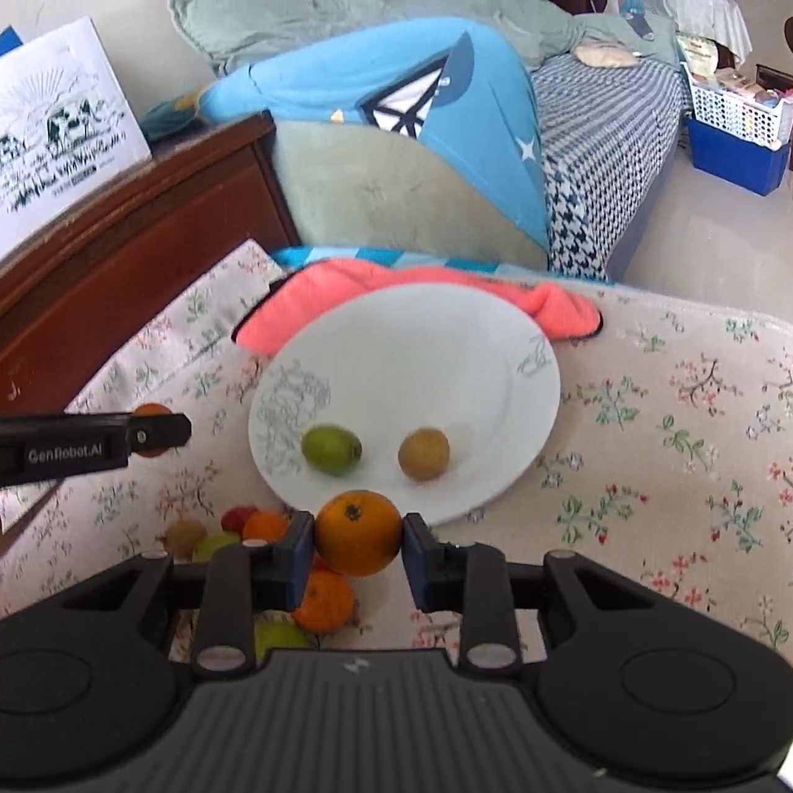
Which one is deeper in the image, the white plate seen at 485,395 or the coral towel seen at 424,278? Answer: The coral towel
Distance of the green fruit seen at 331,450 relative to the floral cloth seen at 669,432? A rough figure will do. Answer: ~205 mm
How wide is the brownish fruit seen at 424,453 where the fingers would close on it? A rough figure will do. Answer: ~29 mm
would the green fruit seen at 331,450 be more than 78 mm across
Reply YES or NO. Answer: NO
